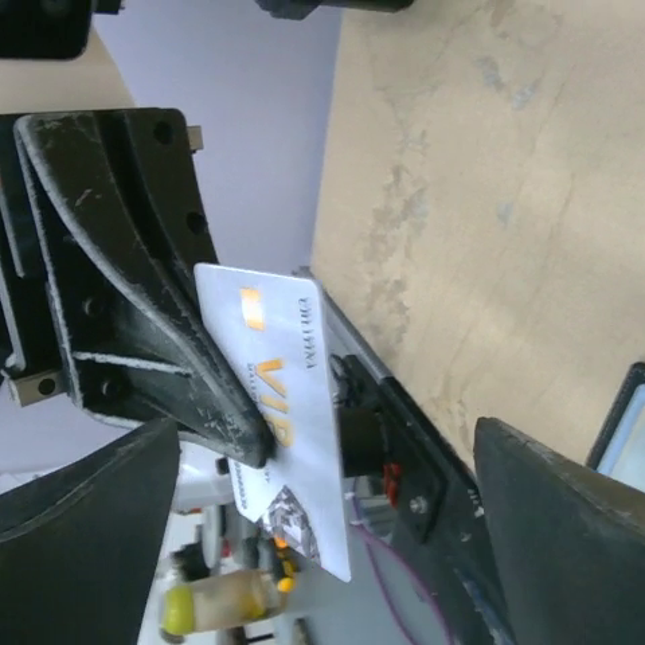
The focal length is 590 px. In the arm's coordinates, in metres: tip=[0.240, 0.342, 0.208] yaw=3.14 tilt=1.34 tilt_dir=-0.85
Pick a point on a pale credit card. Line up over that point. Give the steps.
Pale credit card: at (261, 308)
Where the gripper would land: (325, 434)
Gap right in the image ≈ -0.008 m
Gap up in the image ≈ 0.032 m
Image right, in the arm's axes = (cos(yaw), sin(yaw)) = (cos(3.14), sin(3.14)) = (-1.000, 0.002)
Image up, in the arm's axes = (-sin(yaw), cos(yaw)) = (-0.002, -1.000)
Move = gap right × image right + gap up × image up = -0.008 × (-1.000, 0.002) + 0.032 × (-0.002, -1.000) = (0.008, -0.032) m
Goal = tip + move = (0.240, 0.342) + (0.008, -0.032) = (0.248, 0.310) m
Distance to move = √(0.008² + (-0.032)²) = 0.033 m
Lined up before moving (within 0.02 m)? 0.033 ≥ 0.02, so no
